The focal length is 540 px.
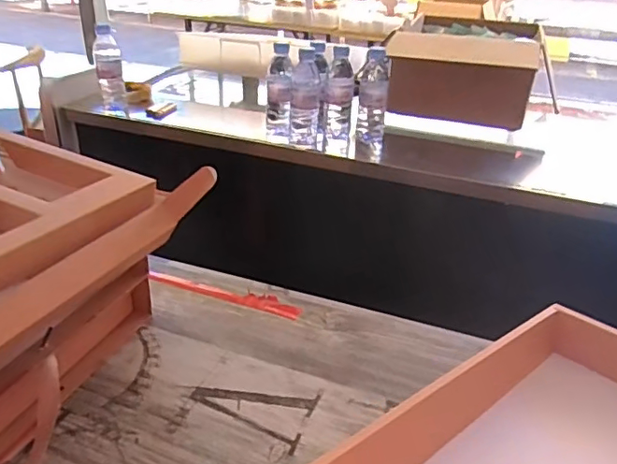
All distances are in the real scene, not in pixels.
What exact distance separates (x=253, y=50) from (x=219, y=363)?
1.07 metres

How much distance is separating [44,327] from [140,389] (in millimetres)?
128

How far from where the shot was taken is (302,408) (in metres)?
0.60

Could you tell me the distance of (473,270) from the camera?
1084mm

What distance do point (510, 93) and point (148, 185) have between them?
866mm

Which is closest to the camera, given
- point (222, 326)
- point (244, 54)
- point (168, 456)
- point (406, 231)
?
point (168, 456)

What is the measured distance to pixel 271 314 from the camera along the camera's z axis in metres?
0.74

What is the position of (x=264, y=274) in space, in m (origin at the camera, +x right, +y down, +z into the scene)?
(-0.118, 0.113, 1.434)

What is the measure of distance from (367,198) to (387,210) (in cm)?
5.4

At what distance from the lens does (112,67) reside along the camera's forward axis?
120.9 cm

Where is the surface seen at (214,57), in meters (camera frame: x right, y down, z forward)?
(-0.262, -0.486, 1.510)

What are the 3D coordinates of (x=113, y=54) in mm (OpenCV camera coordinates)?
(-430, -391, 1196)

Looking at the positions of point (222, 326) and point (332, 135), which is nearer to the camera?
point (222, 326)

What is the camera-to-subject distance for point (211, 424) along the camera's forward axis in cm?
57.2

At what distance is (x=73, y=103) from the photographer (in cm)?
126.6

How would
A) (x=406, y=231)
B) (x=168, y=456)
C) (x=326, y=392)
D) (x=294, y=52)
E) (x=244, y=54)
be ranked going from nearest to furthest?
(x=168, y=456) < (x=326, y=392) < (x=294, y=52) < (x=406, y=231) < (x=244, y=54)

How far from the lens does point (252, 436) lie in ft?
1.84

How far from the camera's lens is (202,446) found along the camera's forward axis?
0.55m

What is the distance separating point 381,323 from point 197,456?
304 mm

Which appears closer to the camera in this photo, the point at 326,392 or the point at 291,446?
the point at 291,446

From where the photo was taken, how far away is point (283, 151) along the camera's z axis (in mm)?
1118

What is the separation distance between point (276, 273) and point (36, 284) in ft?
3.18

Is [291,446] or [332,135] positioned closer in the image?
[291,446]
